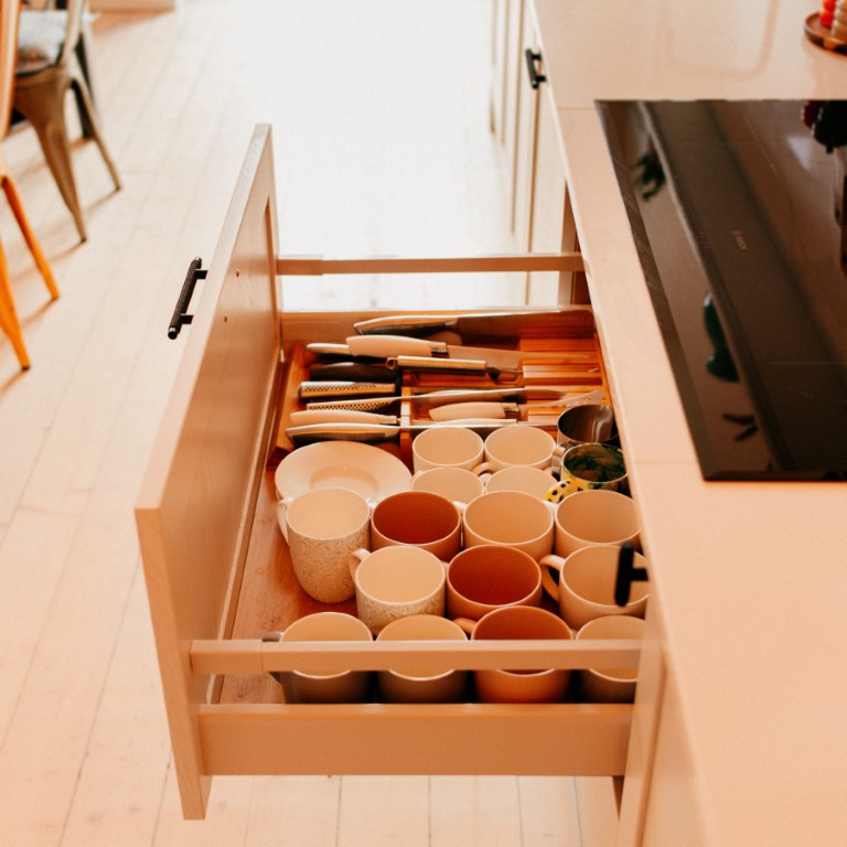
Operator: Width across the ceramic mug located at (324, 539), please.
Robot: Around 0.08m.
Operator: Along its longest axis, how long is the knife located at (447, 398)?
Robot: Around 0.35m.
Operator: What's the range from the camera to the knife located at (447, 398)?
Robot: Around 1.90m.
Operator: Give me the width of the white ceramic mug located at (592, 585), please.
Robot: Around 0.08m.
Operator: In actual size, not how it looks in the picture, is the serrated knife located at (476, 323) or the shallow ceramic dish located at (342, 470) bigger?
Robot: The serrated knife.
